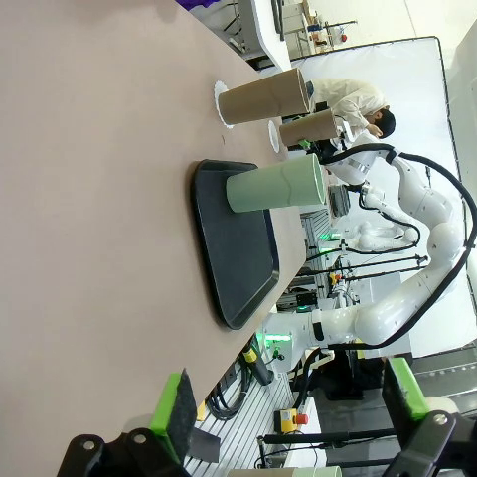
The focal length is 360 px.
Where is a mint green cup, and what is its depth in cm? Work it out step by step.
Location: (290, 183)
Opposite edges: (273, 166), (277, 206)
Span in the image = √((277 - 273)² + (206 - 166)²) = 40 px
Real span ≈ 6.6 cm
Distance = focal length × real span / span in the image = 360 × 6.6 / 40 = 59.4 cm
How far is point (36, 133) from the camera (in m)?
0.222
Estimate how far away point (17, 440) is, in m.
0.157
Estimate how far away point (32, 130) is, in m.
0.217
